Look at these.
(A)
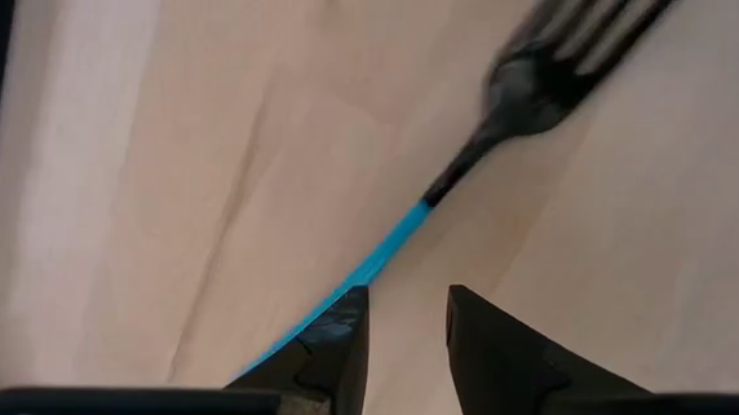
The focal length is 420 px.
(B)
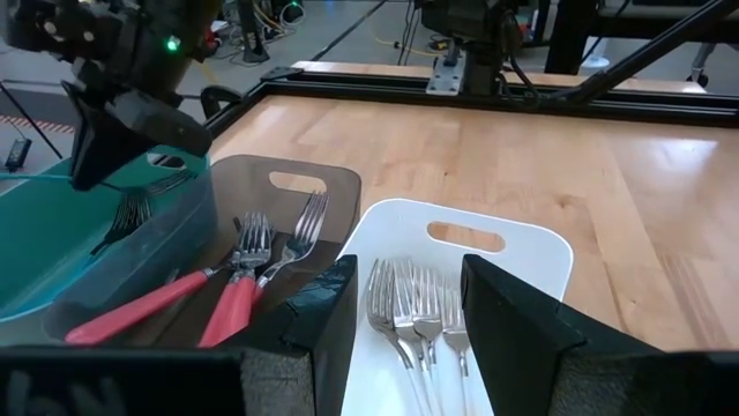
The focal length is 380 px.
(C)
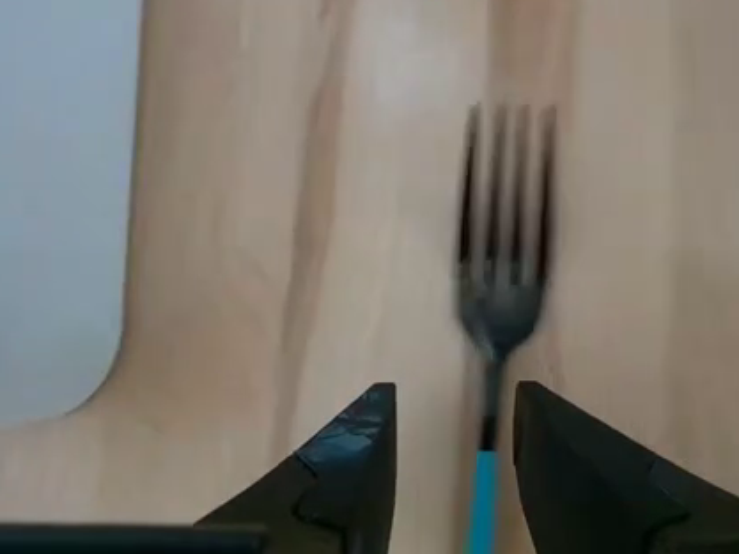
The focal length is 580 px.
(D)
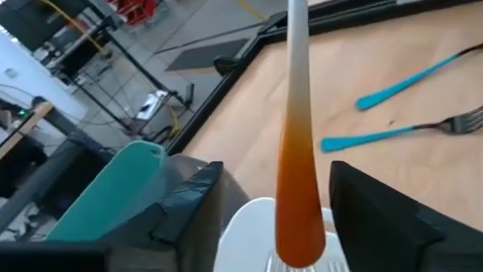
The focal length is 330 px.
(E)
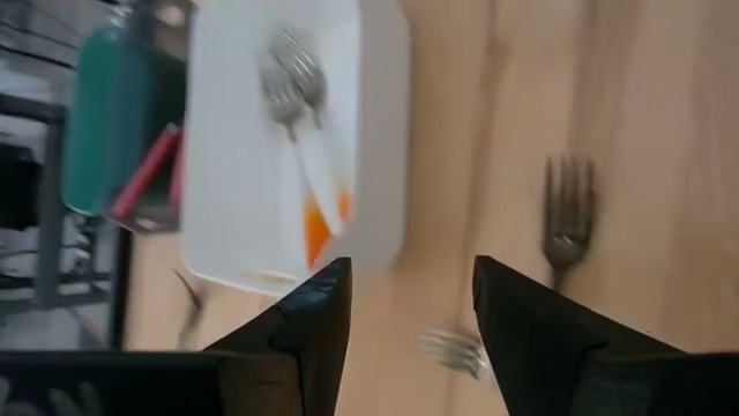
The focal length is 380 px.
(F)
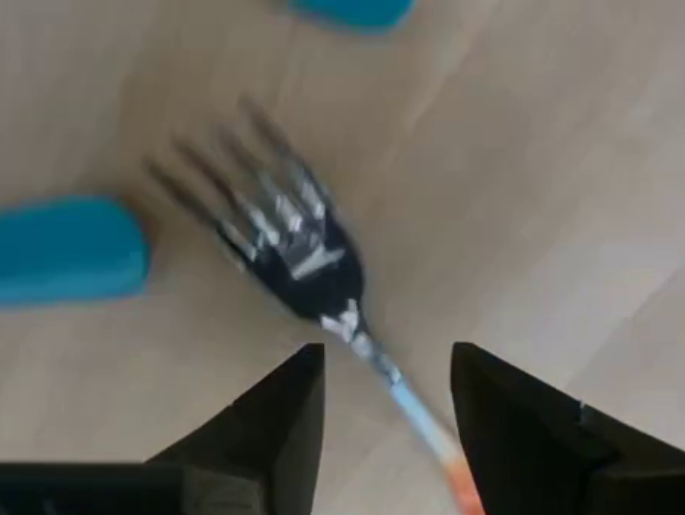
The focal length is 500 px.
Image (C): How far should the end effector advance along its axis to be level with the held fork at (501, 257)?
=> That'd be 1.7 inches.
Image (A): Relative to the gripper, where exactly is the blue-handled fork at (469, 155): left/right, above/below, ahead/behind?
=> Move 0.8 inches to the right, 1.4 inches up and 1.3 inches forward.
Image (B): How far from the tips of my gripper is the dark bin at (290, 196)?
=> The gap is 10.1 inches.
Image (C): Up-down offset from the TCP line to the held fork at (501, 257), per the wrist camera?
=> Move 0.8 inches up.
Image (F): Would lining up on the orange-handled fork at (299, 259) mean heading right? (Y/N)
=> N
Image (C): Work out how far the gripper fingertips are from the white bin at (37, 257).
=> Close to 4.0 inches.
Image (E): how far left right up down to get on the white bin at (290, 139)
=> Go 3.1 inches to the left and 0.3 inches up.
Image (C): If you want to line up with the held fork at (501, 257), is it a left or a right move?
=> Easy: right.
